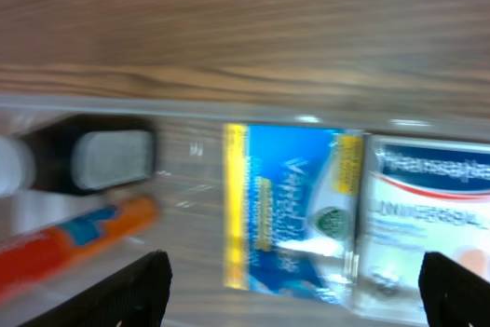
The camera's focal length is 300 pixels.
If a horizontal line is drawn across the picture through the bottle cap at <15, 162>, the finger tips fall below it.
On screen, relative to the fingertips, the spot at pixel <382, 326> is lower.
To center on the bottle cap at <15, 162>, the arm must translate left.
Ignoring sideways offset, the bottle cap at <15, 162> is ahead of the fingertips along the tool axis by 53 millimeters.
